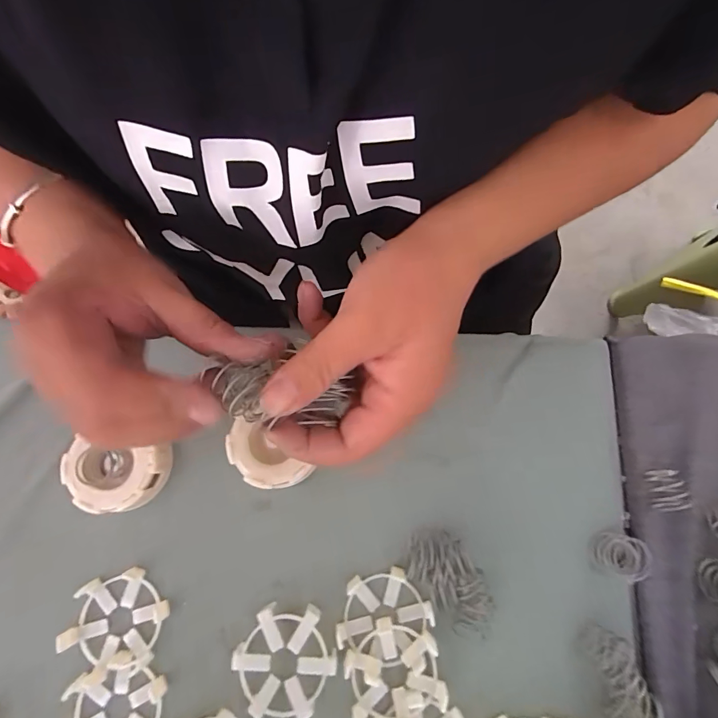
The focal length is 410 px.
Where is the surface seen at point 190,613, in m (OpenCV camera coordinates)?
(-0.106, 0.159, 0.274)

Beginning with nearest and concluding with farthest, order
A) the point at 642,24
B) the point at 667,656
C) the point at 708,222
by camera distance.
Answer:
the point at 642,24 → the point at 667,656 → the point at 708,222

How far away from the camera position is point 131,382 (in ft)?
0.544

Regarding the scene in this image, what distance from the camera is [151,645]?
270 millimetres

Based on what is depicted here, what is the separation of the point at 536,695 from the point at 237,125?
35.8cm

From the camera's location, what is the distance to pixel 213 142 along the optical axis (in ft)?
0.629

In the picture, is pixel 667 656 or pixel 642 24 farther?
pixel 667 656

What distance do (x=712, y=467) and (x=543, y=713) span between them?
185 millimetres

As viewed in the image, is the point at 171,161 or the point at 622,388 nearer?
the point at 171,161

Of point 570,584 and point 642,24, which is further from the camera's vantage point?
point 570,584

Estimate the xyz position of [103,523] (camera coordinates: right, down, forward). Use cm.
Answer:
(-17.1, 10.9, 28.7)

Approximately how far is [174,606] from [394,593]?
140 mm

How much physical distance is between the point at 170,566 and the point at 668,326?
1.870 feet

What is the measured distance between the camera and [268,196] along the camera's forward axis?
0.214 m

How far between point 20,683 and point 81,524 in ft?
0.301

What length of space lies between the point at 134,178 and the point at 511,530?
1.019 feet

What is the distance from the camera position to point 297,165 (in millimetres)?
193

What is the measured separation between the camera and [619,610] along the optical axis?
0.264m

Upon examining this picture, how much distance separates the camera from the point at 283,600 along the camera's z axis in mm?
275

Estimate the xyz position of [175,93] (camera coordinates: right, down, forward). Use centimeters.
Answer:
(-8.1, -11.8, 17.6)

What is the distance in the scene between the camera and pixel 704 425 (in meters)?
0.278

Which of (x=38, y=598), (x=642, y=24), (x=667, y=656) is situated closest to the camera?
(x=642, y=24)

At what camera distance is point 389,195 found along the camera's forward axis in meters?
0.219
